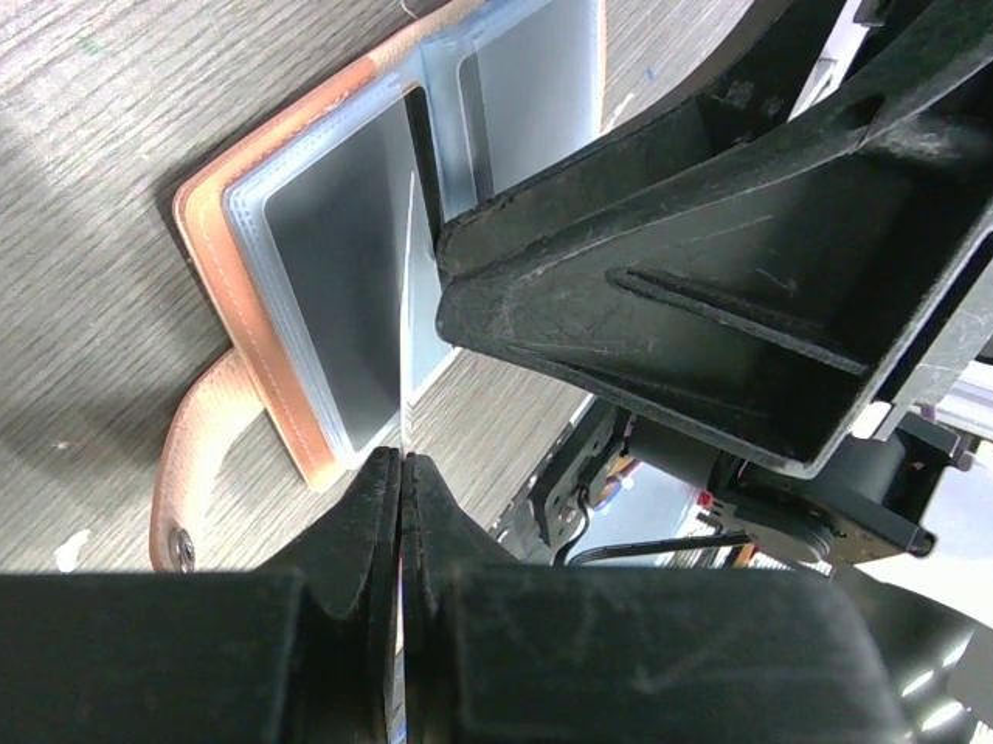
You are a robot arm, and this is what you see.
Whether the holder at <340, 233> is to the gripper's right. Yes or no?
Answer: No
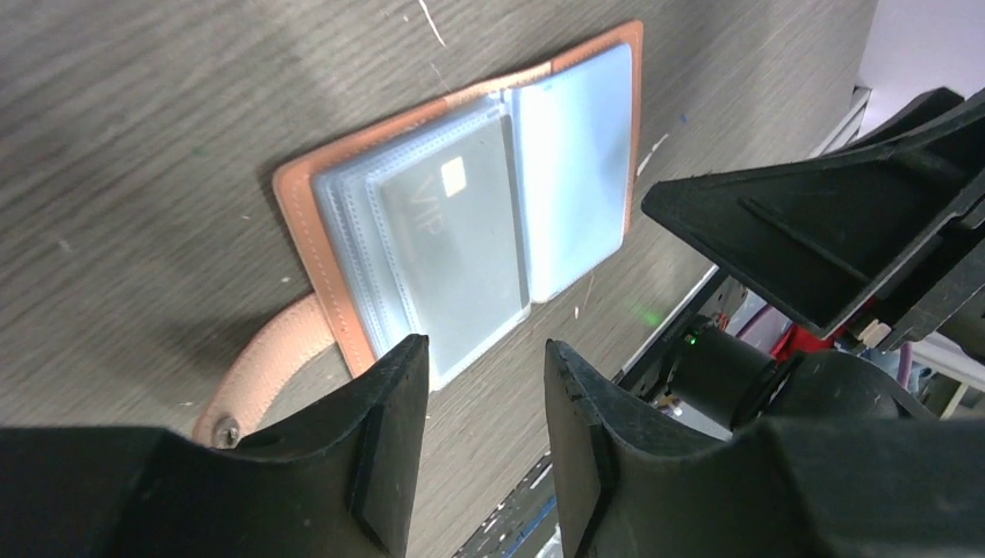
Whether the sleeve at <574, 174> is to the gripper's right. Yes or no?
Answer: Yes
